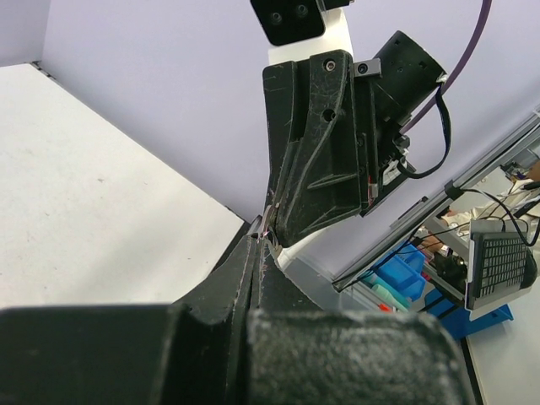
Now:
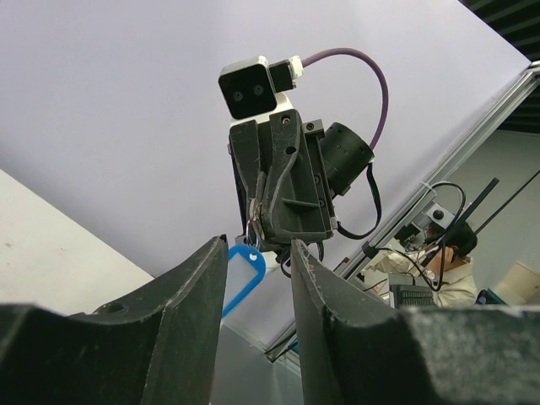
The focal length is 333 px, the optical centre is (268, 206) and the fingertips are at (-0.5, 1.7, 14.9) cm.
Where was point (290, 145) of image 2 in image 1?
[329, 107]
